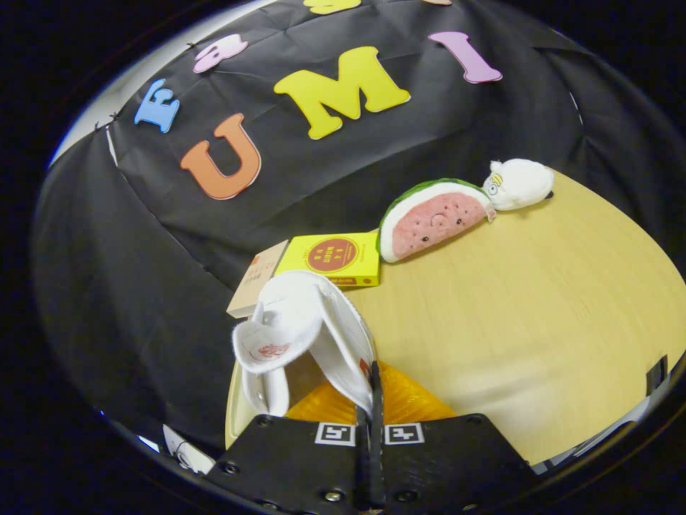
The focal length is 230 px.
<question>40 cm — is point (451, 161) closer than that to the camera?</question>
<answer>no</answer>
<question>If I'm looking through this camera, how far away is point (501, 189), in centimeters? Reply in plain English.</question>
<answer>I'd estimate 44.3 cm.</answer>
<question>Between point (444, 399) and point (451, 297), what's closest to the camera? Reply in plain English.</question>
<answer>Point (444, 399) is nearer.</answer>
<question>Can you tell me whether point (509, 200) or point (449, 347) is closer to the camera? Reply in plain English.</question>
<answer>Point (449, 347) is closer to the camera.</answer>
